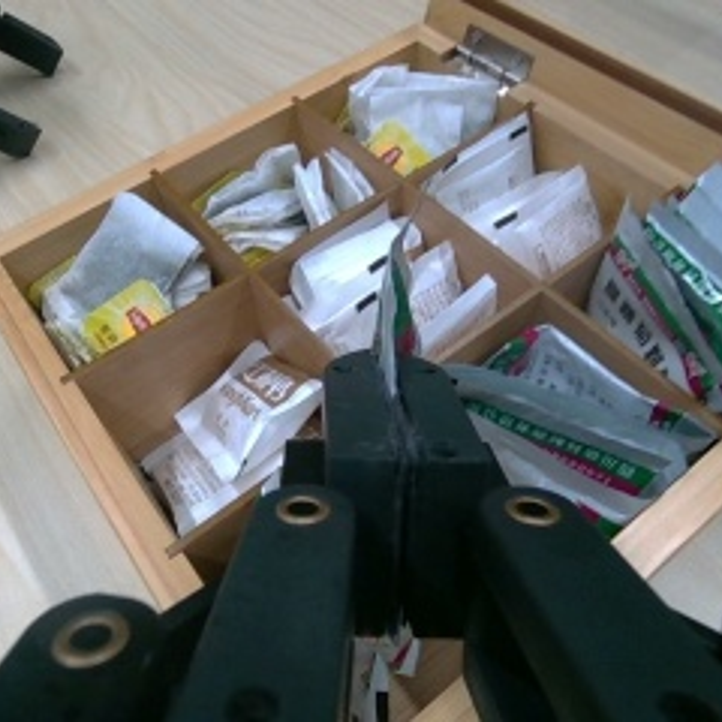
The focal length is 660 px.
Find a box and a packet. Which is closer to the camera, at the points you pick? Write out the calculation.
Box: pixel (621, 127), depth ≈ 25.0 cm
Packet: pixel (254, 410), depth ≈ 21.6 cm
Comparison: 21.6 < 25.0
Answer: packet
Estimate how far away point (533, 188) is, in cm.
25.9
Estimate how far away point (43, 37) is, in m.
0.426
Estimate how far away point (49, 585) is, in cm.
24.6
